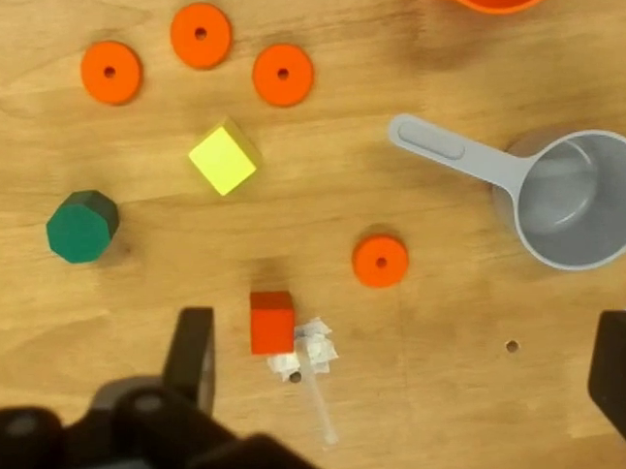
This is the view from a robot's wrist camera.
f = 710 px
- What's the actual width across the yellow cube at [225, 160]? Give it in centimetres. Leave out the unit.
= 3.6
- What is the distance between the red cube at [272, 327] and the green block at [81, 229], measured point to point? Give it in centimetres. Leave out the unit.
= 13.5
